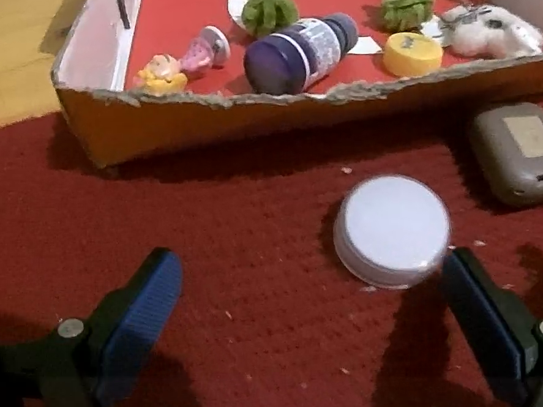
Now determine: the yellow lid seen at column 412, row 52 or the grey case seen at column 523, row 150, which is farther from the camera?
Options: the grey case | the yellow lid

the yellow lid

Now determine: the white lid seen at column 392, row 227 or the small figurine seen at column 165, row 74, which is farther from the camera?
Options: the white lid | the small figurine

the small figurine

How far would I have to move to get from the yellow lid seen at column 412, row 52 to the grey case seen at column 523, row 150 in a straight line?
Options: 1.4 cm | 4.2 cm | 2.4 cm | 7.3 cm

7.3 cm

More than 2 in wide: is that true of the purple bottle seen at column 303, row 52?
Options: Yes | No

No

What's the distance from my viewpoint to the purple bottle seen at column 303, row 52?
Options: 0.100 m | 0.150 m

0.150 m

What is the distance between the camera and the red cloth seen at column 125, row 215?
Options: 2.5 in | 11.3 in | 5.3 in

5.3 in

